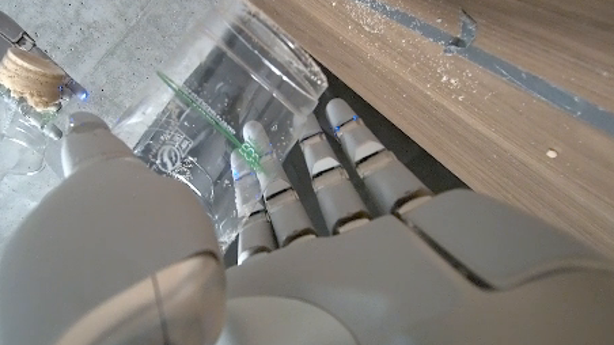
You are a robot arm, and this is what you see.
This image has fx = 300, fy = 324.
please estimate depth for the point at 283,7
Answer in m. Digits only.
0.572

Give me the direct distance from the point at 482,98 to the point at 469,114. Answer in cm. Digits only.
3.9

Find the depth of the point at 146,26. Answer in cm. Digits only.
80.1

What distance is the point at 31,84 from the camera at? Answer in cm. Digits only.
29.2

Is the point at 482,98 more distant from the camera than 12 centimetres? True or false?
True.

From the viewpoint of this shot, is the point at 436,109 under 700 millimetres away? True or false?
True.

